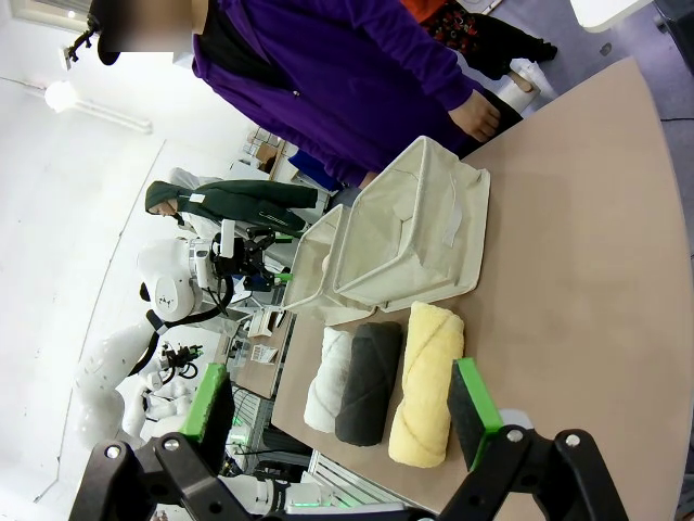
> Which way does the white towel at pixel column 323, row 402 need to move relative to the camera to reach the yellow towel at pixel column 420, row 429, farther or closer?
Closer.
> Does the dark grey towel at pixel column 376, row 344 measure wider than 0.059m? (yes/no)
Yes.
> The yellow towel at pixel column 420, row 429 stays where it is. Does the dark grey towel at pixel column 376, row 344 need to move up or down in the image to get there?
Down.
